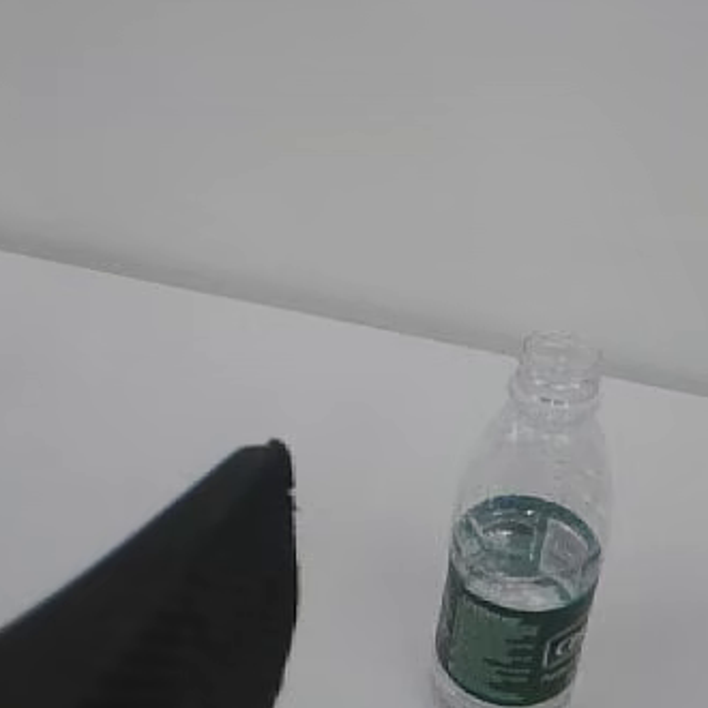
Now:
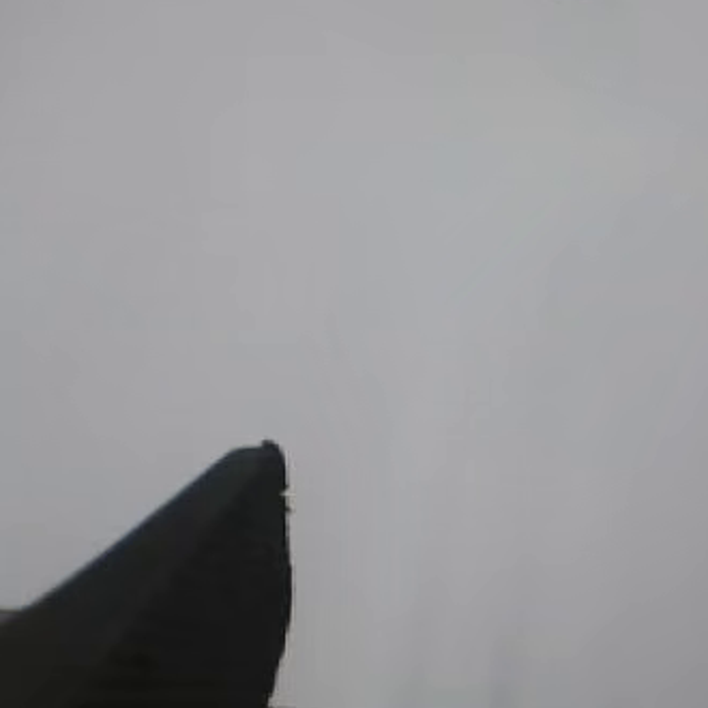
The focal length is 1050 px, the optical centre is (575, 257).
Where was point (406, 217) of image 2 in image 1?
out of view
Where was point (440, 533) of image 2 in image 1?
out of view
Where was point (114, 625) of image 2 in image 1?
on the gripper
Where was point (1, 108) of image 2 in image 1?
out of view
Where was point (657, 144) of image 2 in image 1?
out of view
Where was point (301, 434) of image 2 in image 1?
out of view
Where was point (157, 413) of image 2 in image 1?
out of view
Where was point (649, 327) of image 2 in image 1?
out of view
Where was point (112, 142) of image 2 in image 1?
out of view
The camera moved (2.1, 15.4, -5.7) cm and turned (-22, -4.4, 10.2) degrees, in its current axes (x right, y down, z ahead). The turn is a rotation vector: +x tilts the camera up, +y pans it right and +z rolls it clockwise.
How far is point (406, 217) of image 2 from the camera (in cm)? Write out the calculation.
Same point in image 1: out of view, so can't triangulate
Estimated depth ~ 44.2 cm
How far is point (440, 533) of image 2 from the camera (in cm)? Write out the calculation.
Same point in image 1: out of view, so can't triangulate
Estimated depth ~ 35.7 cm
